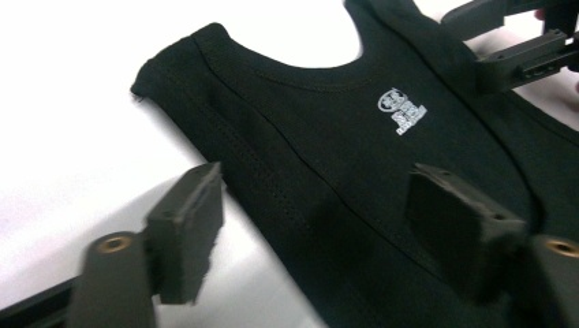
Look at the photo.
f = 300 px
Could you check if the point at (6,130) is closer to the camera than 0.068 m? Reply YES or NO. NO
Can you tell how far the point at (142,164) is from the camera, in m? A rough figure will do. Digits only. 0.11
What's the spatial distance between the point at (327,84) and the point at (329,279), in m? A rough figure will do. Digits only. 0.10
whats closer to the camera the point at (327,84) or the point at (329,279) point at (329,279)
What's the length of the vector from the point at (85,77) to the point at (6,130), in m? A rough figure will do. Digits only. 0.03
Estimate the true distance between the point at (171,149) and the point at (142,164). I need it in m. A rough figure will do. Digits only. 0.01
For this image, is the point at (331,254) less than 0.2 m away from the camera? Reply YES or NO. YES
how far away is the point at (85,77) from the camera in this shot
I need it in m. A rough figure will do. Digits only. 0.12
